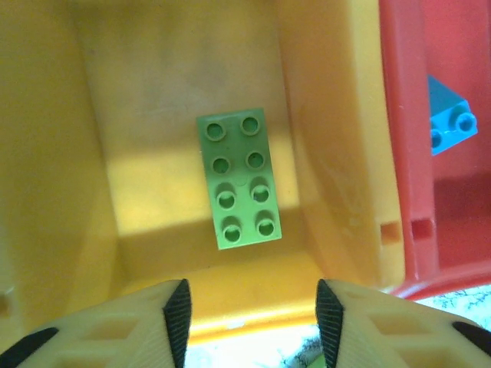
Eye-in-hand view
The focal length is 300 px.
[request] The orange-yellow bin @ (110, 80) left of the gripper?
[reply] Yep.
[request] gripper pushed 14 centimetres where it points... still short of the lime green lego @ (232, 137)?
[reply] Nope.
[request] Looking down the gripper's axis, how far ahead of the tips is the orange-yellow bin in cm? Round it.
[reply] Around 8 centimetres to go.
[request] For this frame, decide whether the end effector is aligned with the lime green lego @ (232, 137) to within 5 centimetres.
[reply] Yep.
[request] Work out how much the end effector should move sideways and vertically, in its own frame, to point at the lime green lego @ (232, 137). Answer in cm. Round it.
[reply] The in-plane displacement from the gripper axis to the lime green lego @ (232, 137) amounts to 1 centimetre left and 3 centimetres up.
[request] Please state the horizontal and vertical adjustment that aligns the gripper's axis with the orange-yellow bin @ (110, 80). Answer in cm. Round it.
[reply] The gripper should go 7 centimetres left and 5 centimetres up.
